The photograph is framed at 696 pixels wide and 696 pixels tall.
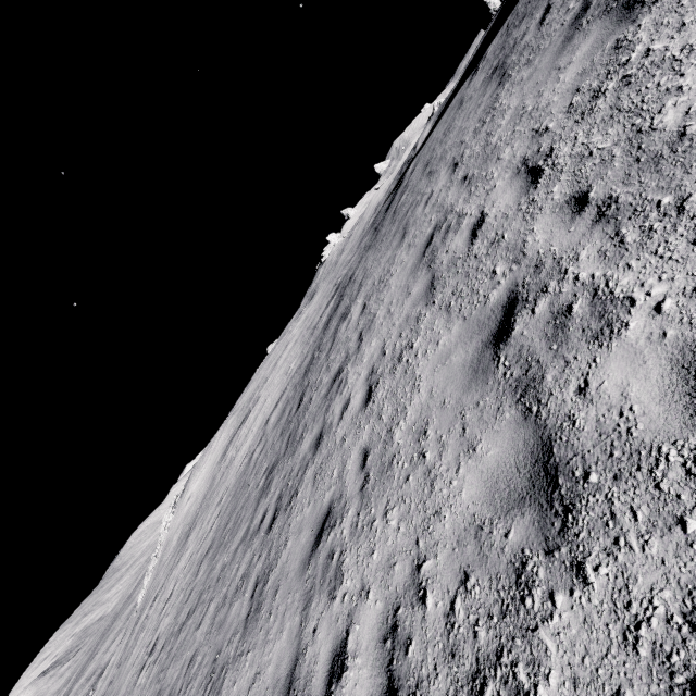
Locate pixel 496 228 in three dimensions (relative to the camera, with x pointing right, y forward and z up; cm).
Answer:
(207, 484, 166)

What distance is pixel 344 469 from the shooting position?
5.73m

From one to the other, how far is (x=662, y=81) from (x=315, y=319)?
18.4 metres

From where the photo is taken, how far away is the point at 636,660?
1621 millimetres

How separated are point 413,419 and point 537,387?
72.7 inches

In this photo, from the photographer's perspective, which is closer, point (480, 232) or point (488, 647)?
point (488, 647)

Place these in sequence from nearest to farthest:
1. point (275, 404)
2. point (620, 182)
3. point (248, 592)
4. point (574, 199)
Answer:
point (620, 182)
point (574, 199)
point (248, 592)
point (275, 404)

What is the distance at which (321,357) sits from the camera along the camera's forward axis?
12234mm

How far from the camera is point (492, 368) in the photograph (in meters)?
3.54

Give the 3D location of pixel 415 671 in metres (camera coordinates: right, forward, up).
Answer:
(0.52, 2.67, -2.48)

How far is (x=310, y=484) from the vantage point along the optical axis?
686 cm

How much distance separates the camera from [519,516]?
8.21ft

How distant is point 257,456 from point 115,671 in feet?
79.0

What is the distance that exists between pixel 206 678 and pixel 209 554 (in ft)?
23.4

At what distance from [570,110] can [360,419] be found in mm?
5329

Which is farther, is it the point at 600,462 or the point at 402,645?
the point at 402,645

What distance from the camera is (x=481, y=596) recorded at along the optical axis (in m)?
2.48

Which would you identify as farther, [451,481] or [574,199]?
[574,199]

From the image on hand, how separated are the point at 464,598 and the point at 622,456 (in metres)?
1.53

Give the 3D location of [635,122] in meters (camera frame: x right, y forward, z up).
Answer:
(2.72, 3.29, 2.14)

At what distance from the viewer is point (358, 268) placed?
49.9ft

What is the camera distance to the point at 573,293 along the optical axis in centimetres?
301

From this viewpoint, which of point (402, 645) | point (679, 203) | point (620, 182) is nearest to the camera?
point (679, 203)
